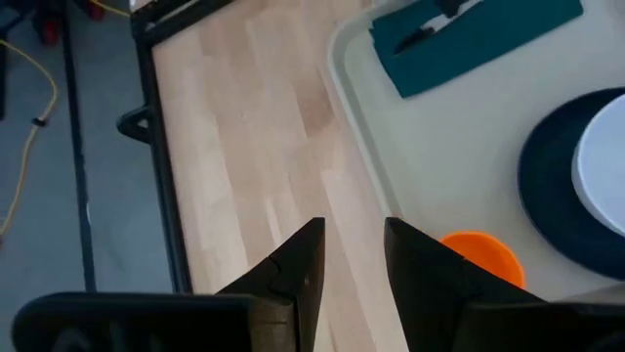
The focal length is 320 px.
what's the gap in depth from the point at [255, 251] to the point at [171, 93]
Answer in a sentence.
Answer:
The point at [171, 93] is more remote from the camera than the point at [255, 251] by 112 mm.
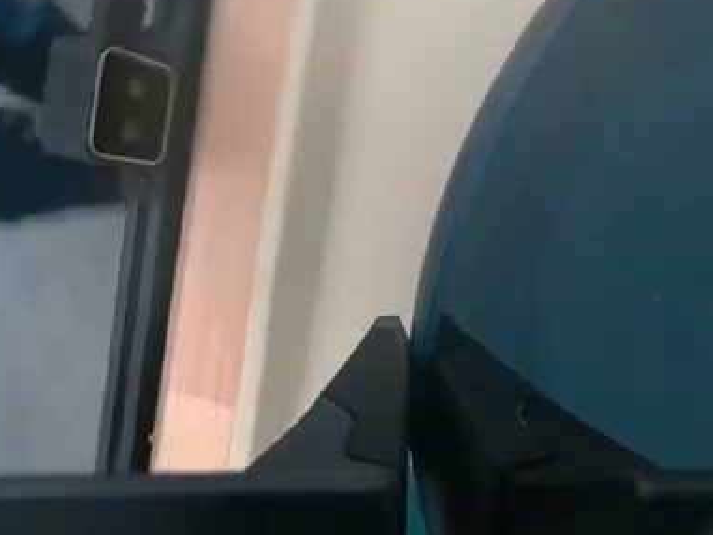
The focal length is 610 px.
what's the gap in depth from the point at [478, 491] to the point at [251, 154]
Answer in a sentence.
Answer:
The point at [251, 154] is more remote from the camera than the point at [478, 491] by 201 mm.
